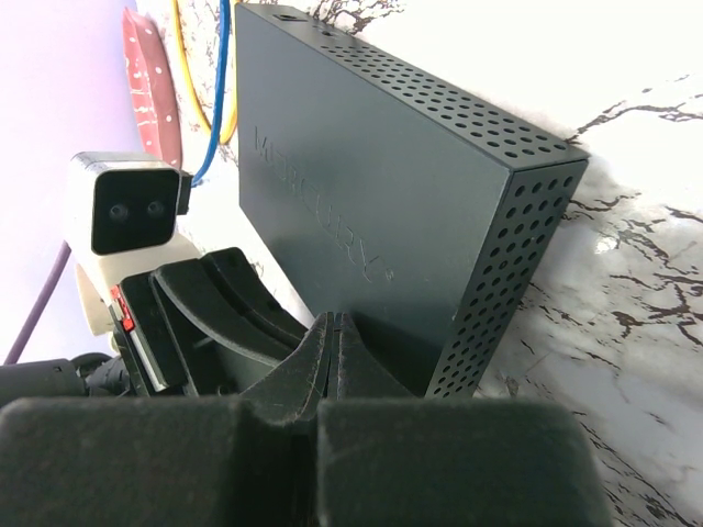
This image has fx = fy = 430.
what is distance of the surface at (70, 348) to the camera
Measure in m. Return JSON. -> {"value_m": 0.677}
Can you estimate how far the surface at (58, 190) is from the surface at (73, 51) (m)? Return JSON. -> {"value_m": 0.182}
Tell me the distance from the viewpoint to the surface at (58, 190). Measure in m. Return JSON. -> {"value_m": 0.588}
